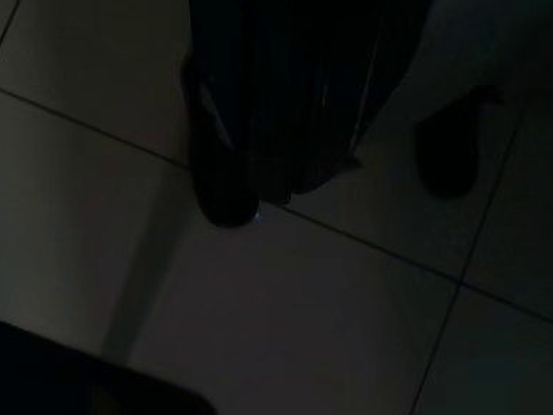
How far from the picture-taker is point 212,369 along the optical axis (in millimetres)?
626

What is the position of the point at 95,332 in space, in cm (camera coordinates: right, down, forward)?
(-19.8, 13.7, 60.9)

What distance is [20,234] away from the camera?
0.607 m

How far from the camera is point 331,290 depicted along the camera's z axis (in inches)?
25.74

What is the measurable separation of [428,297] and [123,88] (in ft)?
1.379

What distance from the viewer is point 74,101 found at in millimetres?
626

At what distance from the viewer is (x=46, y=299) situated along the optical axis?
1.985ft

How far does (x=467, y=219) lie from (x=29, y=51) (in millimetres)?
530

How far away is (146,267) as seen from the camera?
0.623 metres

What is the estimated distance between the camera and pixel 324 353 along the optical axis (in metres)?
0.648

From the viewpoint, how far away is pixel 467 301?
26.72 inches

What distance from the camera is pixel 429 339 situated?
0.669 metres

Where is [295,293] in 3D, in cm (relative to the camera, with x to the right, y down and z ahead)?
(2.2, 9.8, 64.7)

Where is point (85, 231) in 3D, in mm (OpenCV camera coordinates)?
(-209, 26, 617)

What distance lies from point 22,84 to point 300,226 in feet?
1.128

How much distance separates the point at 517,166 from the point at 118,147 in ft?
1.521

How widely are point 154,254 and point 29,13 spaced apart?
29.7 cm

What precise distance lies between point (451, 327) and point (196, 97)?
1.292 feet
